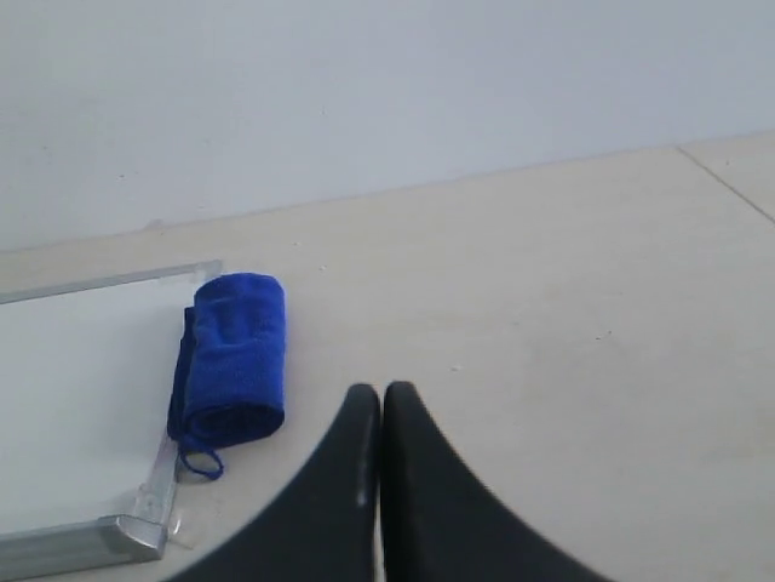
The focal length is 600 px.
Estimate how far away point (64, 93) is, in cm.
59.0
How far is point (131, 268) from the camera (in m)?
0.621
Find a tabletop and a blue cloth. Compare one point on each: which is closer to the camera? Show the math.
Tabletop: at (728, 186), depth ≈ 59.1 cm
Blue cloth: at (234, 353), depth ≈ 41.3 cm
Depths: 41.3 < 59.1
Answer: blue cloth
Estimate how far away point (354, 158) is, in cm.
65.9
